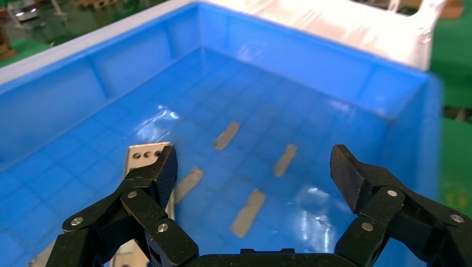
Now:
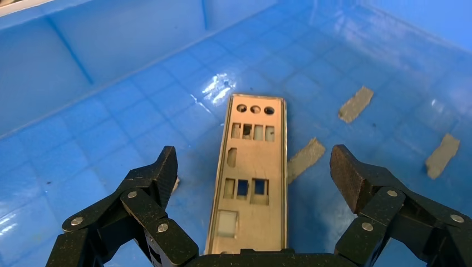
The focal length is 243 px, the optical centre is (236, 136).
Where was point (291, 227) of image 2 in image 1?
hidden
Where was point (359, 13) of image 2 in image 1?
[230, 66]
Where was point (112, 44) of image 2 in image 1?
[18, 126]
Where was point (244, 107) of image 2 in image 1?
[139, 154]
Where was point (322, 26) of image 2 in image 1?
[202, 80]
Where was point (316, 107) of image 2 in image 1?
[197, 143]
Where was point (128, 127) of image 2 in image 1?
[40, 190]
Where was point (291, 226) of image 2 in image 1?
hidden
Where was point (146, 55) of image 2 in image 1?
[54, 128]
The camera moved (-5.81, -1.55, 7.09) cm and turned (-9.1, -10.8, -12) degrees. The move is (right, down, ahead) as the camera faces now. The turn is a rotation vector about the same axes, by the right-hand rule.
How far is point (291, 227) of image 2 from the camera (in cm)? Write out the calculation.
Match in image 1: hidden, so can't triangulate
Depth ≈ 15.7 cm
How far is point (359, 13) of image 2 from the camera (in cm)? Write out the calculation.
Match in image 1: (230, 66)
Lens distortion: small
Corrected for the turn = (230, 66) rotated by (9.1, 10.8, 12) degrees = (297, 25)
Parallax in x = 297 - 359 = -62 px
Pixels from centre = 297 - 236 = 61 px
Depth = (focal length × move right - pixels from centre × move ahead) / parallax = (243 × (-5.81) - 61 × 7.09) / (-62) = (-1411.83 - 432.49) / (-62) = -1844.32 / (-62) = 29.7 cm
